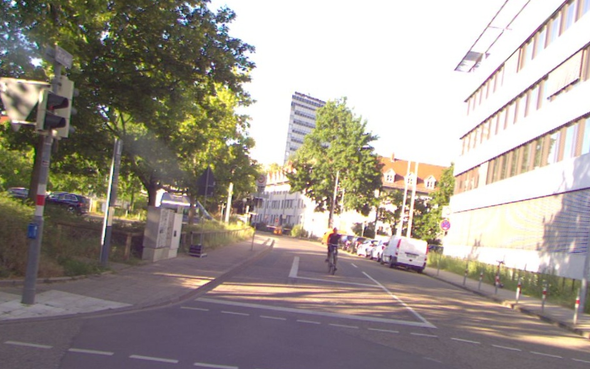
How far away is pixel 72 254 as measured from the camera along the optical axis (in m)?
13.3

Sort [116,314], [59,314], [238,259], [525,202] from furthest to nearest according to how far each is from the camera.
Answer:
[525,202], [238,259], [116,314], [59,314]

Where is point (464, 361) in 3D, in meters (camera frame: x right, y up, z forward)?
(2.35, -2.37, 8.43)

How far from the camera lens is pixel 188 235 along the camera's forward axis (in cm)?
2504

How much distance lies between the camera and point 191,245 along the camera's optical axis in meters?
24.4

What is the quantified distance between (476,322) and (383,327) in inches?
160

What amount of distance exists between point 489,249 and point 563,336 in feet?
108

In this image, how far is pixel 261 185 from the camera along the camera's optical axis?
31.8 m

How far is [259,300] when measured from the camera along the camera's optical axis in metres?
12.9

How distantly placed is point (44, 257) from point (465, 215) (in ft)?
163

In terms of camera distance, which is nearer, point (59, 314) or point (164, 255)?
point (59, 314)

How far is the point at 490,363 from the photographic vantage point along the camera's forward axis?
28.3 feet

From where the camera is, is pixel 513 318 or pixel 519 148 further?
pixel 519 148

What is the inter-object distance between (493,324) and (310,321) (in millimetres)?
5681

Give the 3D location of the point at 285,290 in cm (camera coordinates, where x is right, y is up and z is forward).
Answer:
(-25, -260, 1560)

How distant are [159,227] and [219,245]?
13.9 metres

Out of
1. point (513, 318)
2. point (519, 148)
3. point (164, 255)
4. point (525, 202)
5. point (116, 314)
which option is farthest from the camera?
point (519, 148)

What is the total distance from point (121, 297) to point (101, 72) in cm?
977

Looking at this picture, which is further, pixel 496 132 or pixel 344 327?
pixel 496 132

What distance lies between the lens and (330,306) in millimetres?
13177

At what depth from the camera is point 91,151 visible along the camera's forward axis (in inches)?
676

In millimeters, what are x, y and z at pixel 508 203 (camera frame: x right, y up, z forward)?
(14837, -1297, 43173)

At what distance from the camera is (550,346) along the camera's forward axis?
1163 centimetres
